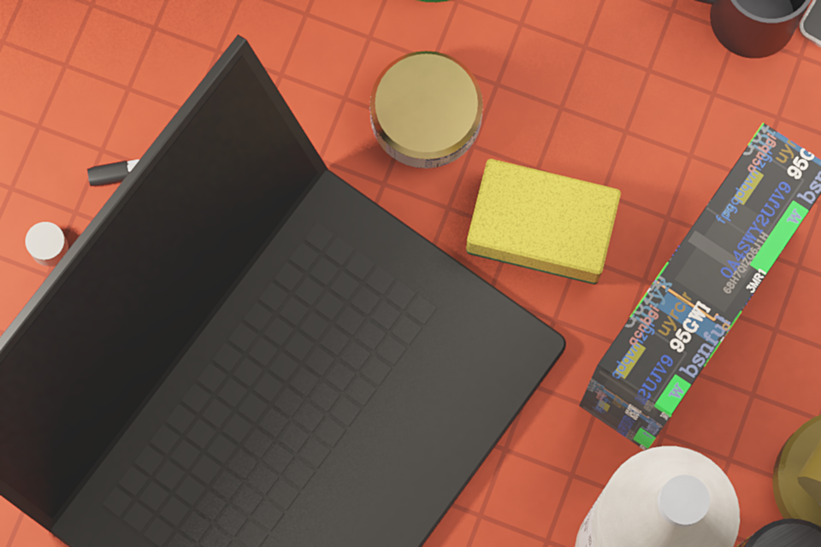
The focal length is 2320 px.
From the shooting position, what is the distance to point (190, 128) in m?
1.562

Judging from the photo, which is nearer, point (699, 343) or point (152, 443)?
point (699, 343)

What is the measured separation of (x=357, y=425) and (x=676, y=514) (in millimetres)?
373

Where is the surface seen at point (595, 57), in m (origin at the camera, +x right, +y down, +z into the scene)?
(0.142, -0.166, 1.782)

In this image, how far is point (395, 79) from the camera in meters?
1.741

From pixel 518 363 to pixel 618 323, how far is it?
0.084m

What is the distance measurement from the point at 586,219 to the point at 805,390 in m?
0.208

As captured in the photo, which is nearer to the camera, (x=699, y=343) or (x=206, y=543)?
(x=699, y=343)

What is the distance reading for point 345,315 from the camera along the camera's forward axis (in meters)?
1.723

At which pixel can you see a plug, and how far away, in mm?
(109, 173), 1749 mm

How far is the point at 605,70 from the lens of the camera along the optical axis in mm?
1779

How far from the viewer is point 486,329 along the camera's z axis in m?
1.722

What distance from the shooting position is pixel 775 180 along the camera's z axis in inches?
62.44

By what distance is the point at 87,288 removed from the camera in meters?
1.560

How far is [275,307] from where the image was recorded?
172.5 centimetres

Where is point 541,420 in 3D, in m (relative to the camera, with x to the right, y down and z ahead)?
(0.097, 0.110, 1.719)

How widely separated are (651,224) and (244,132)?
1.088 ft

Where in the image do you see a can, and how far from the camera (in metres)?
[426,109], 1.736 metres
